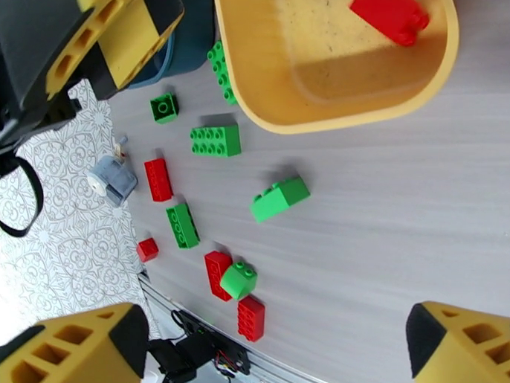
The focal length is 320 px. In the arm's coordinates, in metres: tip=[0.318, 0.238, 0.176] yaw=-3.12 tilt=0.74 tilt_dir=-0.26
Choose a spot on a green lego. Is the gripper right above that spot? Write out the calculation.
Green lego: pixel (285, 193)
Spot straight below the gripper: (433, 189)
Offset right in the picture ≈ -0.115 m
Offset up in the picture ≈ -0.021 m
Picture right, in the arm's axes = (cos(yaw), sin(yaw)) = (cos(-3.12), sin(-3.12)) = (-1.000, -0.022)
Picture up, in the arm's axes = (-sin(yaw), cos(yaw)) = (0.022, -1.000)
Move = offset right × picture right + offset up × picture up = -0.115 × (-1.000, -0.022) + (-0.021) × (0.022, -1.000) = (0.115, 0.024) m
New position = tip + move = (0.318, 0.238) + (0.115, 0.024) = (0.433, 0.262) m
Length of the move = √(0.115² + 0.024²) = 0.117 m
Lined up (within 0.02 m)? 0.117 ≥ 0.02, so no
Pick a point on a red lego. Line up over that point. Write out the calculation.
Red lego: pixel (381, 4)
Spot straight below the gripper: (433, 189)
Offset right in the picture ≈ -0.030 m
Offset up in the picture ≈ 0.124 m
Picture right, in the arm's axes = (cos(yaw), sin(yaw)) = (cos(-3.12), sin(-3.12)) = (-1.000, -0.022)
Picture up, in the arm's axes = (-sin(yaw), cos(yaw)) = (0.022, -1.000)
Move = offset right × picture right + offset up × picture up = -0.030 × (-1.000, -0.022) + 0.124 × (0.022, -1.000) = (0.033, -0.123) m
New position = tip + move = (0.318, 0.238) + (0.033, -0.123) = (0.351, 0.115) m
Length of the move = √(0.033² + (-0.123)²) = 0.127 m
Lined up before the move (within 0.02 m)? 0.127 ≥ 0.02, so no
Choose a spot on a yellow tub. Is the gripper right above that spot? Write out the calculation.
Yellow tub: pixel (310, 68)
Spot straight below the gripper: (433, 189)
Offset right in the picture ≈ -0.107 m
Offset up in the picture ≈ 0.083 m
Picture right, in the arm's axes = (cos(yaw), sin(yaw)) = (cos(-3.12), sin(-3.12)) = (-1.000, -0.022)
Picture up, in the arm's axes = (-sin(yaw), cos(yaw)) = (0.022, -1.000)
Move = offset right × picture right + offset up × picture up = -0.107 × (-1.000, -0.022) + 0.083 × (0.022, -1.000) = (0.109, -0.081) m
New position = tip + move = (0.318, 0.238) + (0.109, -0.081) = (0.427, 0.157) m
Length of the move = √(0.109² + (-0.081)²) = 0.136 m
Lined up (within 0.02 m)? 0.136 ≥ 0.02, so no
